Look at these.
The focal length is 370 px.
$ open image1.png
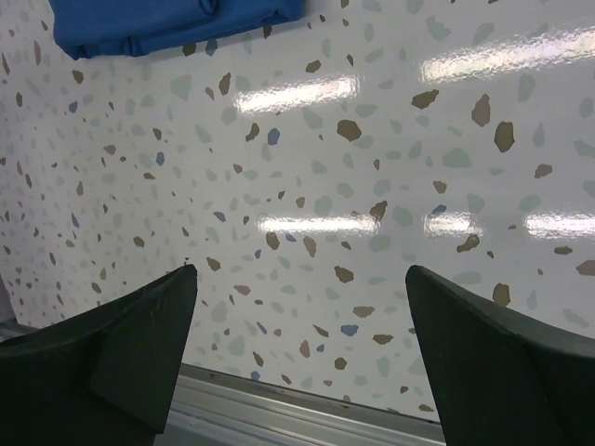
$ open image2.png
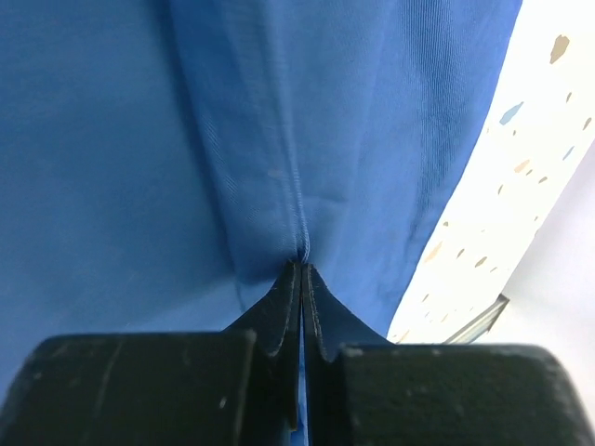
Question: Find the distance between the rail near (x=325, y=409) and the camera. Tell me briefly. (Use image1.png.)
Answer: About 38.7 cm.

